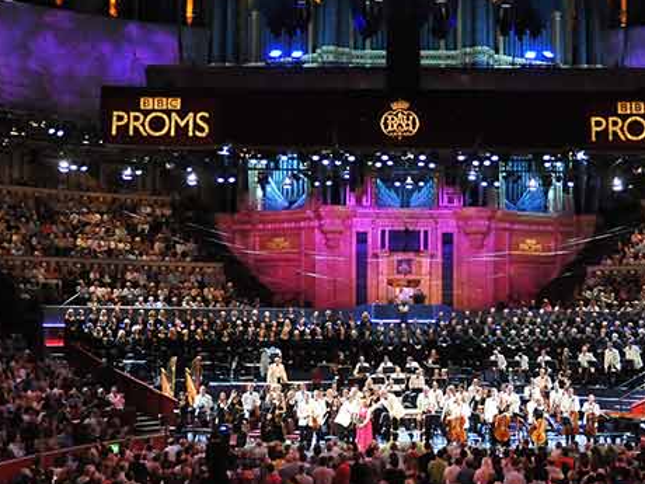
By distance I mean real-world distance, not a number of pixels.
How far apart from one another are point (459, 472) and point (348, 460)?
326 centimetres

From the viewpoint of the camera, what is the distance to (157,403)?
3178 cm

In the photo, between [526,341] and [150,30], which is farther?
[150,30]

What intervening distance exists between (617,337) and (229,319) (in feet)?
37.4

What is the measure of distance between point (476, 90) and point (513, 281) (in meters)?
15.6

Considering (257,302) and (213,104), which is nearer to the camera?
(213,104)

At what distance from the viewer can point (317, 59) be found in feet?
156

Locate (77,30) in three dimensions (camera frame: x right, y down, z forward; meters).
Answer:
(-9.21, -8.01, 46.81)

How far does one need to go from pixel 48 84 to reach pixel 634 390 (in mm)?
24507

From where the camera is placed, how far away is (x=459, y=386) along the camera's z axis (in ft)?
103

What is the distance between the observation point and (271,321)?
3667 cm

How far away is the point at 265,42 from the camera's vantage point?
4938cm

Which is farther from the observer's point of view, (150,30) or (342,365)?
(150,30)

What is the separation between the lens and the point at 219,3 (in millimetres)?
49316

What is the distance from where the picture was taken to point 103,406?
31.4 m

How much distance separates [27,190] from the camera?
4488 cm

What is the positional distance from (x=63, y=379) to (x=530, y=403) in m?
12.0

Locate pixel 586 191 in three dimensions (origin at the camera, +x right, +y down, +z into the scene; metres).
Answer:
(10.15, -1.94, 46.89)

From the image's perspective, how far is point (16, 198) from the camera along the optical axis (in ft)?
147

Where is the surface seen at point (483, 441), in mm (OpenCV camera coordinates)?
(3742, 4619, 28714)

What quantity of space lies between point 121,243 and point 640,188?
19664 mm
